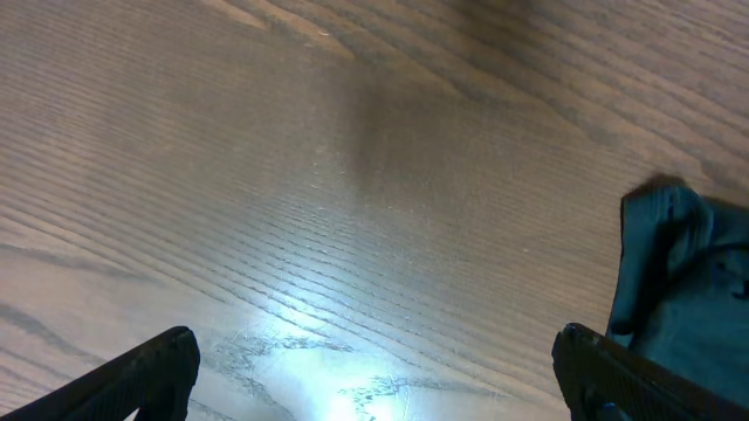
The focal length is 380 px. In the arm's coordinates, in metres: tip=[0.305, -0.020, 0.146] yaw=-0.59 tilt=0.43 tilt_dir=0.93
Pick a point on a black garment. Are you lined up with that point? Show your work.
Black garment: at (680, 311)
Going straight down, the gripper lands at: (371, 256)
Offset right in the picture ≈ 0.206 m
Offset up in the picture ≈ -0.035 m
Picture right, in the arm's axes = (cos(yaw), sin(yaw)) = (cos(-0.59), sin(-0.59)) = (0.831, -0.556)
Picture up, in the arm's axes = (-sin(yaw), cos(yaw)) = (0.556, 0.831)
Move = offset right × picture right + offset up × picture up = 0.206 × (0.831, -0.556) + (-0.035) × (0.556, 0.831) = (0.152, -0.144) m
New position = tip + move = (0.305, -0.020) + (0.152, -0.144) = (0.457, -0.164) m
Distance to move = √(0.152² + (-0.144)²) = 0.209 m
Lined up (within 0.02 m)? 0.209 ≥ 0.02, so no
